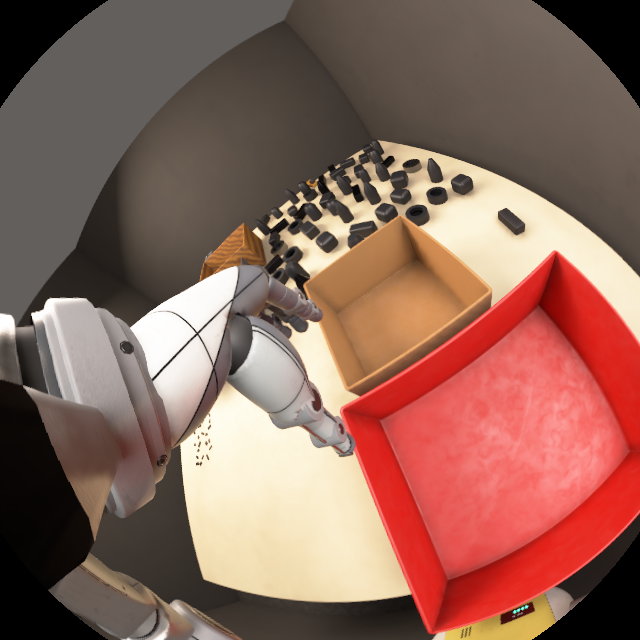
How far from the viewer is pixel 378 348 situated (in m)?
0.661

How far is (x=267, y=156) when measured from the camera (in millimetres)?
1788

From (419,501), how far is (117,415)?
61.3cm

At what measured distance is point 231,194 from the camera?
6.407ft

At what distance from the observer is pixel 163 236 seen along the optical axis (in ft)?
6.484

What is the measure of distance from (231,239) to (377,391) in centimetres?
142.9

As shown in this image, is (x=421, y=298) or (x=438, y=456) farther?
(x=421, y=298)

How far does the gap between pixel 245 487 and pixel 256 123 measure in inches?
101.24

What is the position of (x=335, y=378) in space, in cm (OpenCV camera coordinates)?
(4.8, 18.2, 70.4)

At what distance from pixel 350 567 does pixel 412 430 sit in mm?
446

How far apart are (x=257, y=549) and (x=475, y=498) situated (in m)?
0.726

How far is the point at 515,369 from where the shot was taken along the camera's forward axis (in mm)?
410

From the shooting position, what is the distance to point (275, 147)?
5.718 feet

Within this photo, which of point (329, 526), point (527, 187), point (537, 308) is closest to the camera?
point (537, 308)

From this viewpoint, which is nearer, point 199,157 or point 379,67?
point 379,67

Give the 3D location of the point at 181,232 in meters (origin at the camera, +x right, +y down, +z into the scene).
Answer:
(-1.471, -0.929, 2.032)

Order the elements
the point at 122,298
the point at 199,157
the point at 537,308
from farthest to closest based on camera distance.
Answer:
the point at 122,298, the point at 199,157, the point at 537,308

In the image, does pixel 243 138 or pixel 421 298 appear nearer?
pixel 421 298

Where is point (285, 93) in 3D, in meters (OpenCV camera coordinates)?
(-0.312, -2.047, 1.358)

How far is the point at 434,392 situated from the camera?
0.512m

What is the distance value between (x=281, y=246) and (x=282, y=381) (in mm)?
1227

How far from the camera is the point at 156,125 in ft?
3.833

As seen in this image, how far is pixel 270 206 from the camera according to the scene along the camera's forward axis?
7.148ft
